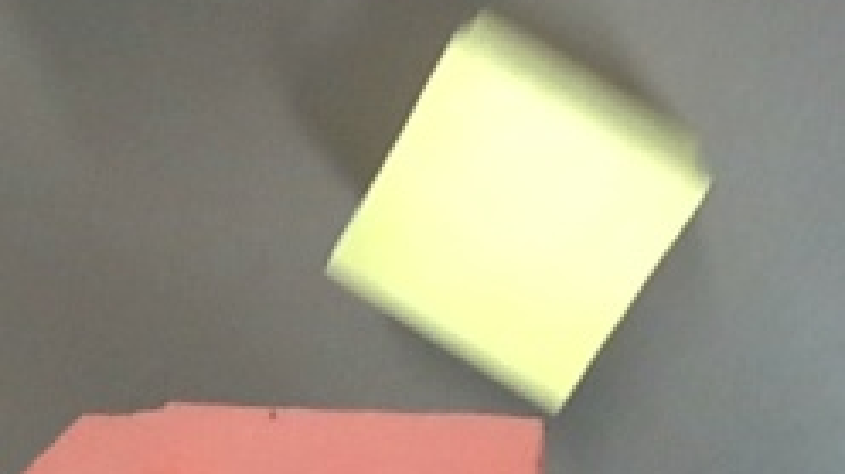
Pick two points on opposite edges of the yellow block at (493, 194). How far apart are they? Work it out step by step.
True size: about 6.2 cm
Edge pixels: (400, 137), (641, 285)
Apparent size = sqrt((641 - 400)^2 + (285 - 137)^2) = 283 px
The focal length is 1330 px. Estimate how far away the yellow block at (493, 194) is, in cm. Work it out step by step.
Depth = focal length * true size / apparent size = 1330 * 6.2 / 283 = 29.1 cm
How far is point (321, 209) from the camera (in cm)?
36.1
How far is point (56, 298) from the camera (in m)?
0.38
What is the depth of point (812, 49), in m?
0.33
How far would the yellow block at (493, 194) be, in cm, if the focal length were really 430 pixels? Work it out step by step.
Depth = focal length * true size / apparent size = 430 * 6.2 / 283 = 9.4 cm
